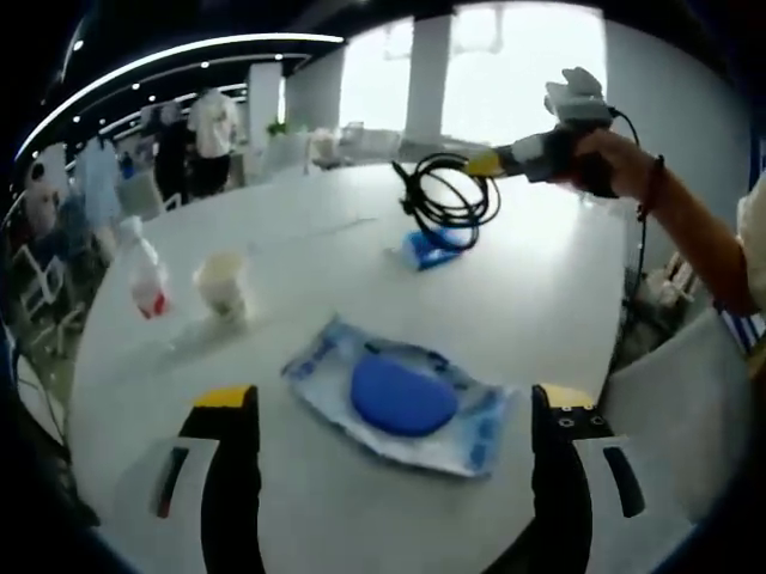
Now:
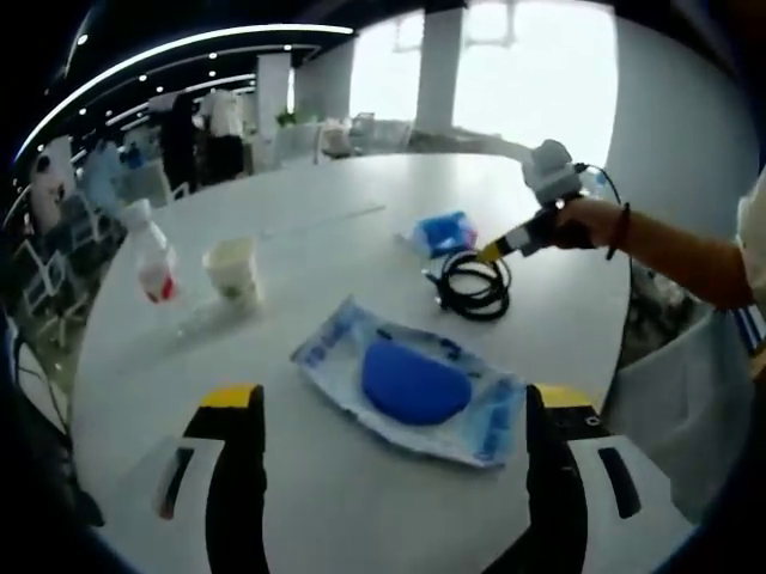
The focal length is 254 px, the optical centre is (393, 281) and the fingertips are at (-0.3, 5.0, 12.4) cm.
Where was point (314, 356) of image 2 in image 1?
[303, 370]
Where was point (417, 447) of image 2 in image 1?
[404, 459]
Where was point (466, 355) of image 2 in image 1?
[453, 368]
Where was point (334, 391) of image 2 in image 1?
[323, 405]
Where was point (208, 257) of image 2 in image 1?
[199, 273]
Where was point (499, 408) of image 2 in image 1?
[486, 419]
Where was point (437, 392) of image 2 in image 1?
[424, 404]
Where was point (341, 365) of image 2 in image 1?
[330, 379]
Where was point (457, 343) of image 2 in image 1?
[445, 356]
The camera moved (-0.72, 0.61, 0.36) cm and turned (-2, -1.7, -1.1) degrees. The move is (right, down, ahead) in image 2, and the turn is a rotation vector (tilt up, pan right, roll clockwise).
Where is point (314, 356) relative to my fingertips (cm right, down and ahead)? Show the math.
Same point in image 1: (303, 370)
Lens distortion: small
With the camera's turn undone = (303, 370) rotated by (2, 1.7, 1.1) degrees = (311, 358)
Parallax in x = 311 - 314 = -3 px, too small to triangulate
Estimated depth ≈ 22.6 cm
Right of the camera ≈ -7.5 cm
Down from the camera ≈ 7.2 cm
From the fingertips = (right, down, depth) - fingertips = (-7.5, 7.2, 22.6) - (-0.3, 5.0, 12.4) = (-7.2, 2.2, 10.2) cm
Between the fingers? no
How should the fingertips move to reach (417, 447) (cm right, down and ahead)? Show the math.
Same point in image 1: (404, 459)
Lens distortion: too large to triangulate
Estimated depth ≈ 16.8 cm
Right of the camera ≈ 1.9 cm
Down from the camera ≈ 13.1 cm
From the fingertips = (right, down, depth) - fingertips = (1.9, 13.1, 16.8) - (-0.3, 5.0, 12.4) = (2.2, 8.1, 4.4) cm
Between the fingers? no
